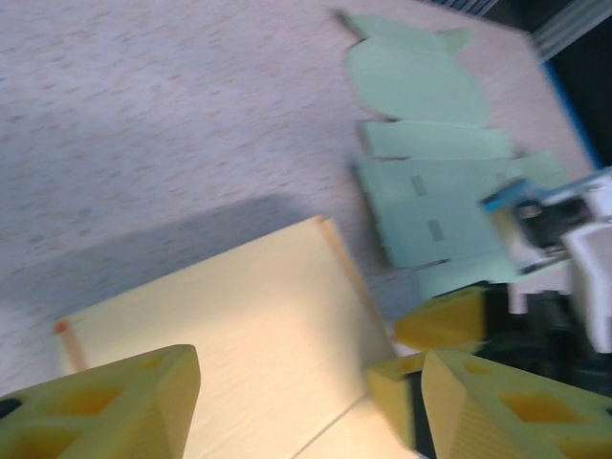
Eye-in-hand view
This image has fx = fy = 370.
In camera coordinates, the box near column 238, row 325 has a depth of nineteen centimetres.
The Euclidean distance from the gripper fingertips to the green cutout near column 430, row 182 is thirty centimetres.
To line the gripper up with the box near column 238, row 325, it needs to move four centimetres left.
